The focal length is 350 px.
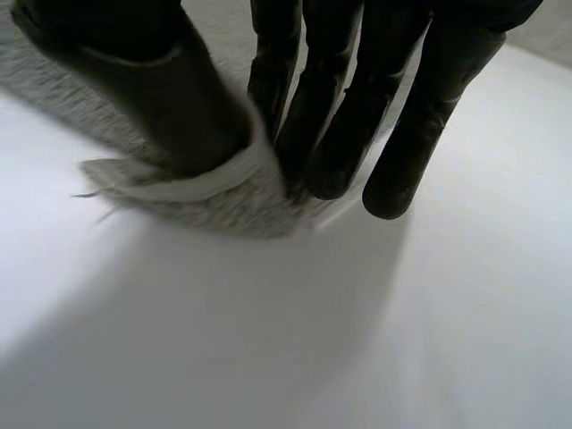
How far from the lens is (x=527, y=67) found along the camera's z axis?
48.1cm

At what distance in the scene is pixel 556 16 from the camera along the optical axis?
521 millimetres

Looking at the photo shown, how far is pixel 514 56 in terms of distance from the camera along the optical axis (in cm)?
50.2

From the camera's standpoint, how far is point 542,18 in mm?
527

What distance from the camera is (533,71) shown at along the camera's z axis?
0.477m

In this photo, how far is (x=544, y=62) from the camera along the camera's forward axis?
512mm

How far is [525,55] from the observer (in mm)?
514
